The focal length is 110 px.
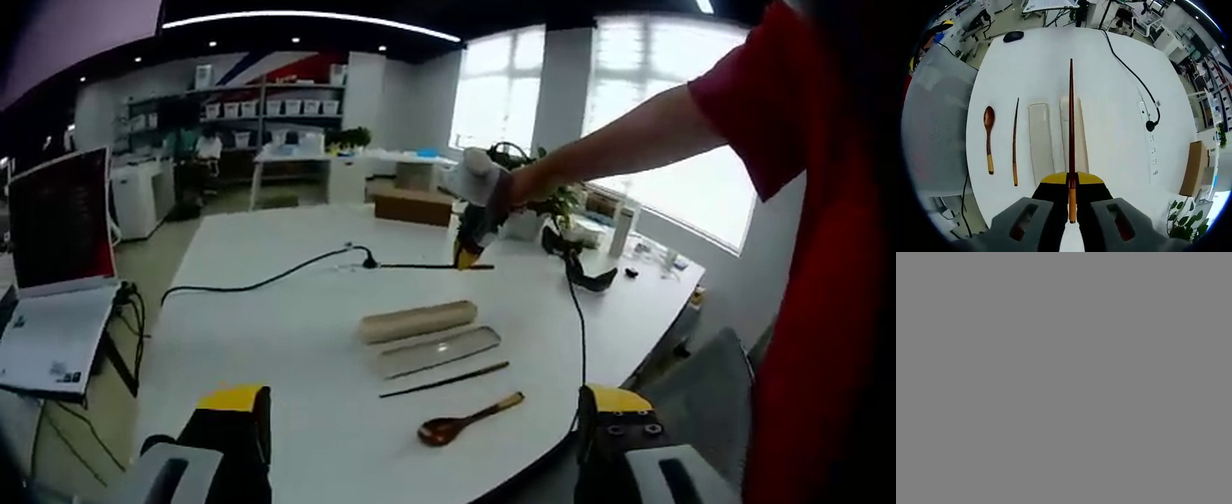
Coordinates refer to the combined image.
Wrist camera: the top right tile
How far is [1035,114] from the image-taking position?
0.275m

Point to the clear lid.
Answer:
[1039,138]

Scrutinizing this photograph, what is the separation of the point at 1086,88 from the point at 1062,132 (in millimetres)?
150

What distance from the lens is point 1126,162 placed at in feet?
0.888

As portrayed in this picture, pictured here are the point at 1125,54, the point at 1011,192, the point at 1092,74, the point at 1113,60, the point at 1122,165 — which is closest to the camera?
the point at 1011,192

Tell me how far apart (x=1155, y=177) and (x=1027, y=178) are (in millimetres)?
417

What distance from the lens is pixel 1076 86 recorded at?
312mm

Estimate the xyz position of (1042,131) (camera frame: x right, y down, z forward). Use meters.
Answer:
(-0.065, 0.020, 0.267)

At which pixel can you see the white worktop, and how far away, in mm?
(1106, 84), 328 mm

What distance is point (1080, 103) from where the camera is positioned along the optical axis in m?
0.273

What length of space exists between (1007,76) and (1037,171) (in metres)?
0.301

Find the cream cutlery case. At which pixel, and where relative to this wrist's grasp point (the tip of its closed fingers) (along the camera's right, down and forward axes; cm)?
[1077,131], offset (0.8, -3.4, 13.6)

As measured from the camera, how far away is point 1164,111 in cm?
34.1

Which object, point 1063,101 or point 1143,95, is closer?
point 1063,101

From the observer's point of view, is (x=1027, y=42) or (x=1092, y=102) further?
(x=1027, y=42)

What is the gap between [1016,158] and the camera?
0.794 ft

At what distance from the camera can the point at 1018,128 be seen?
0.262 m

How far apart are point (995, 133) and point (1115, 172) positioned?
341 mm

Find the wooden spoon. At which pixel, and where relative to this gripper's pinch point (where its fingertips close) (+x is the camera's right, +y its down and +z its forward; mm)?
(989, 138), offset (-227, -14, 113)

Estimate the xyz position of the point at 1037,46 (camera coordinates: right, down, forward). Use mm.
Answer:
(-126, -296, 345)

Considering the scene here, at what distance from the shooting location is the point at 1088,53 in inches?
14.12
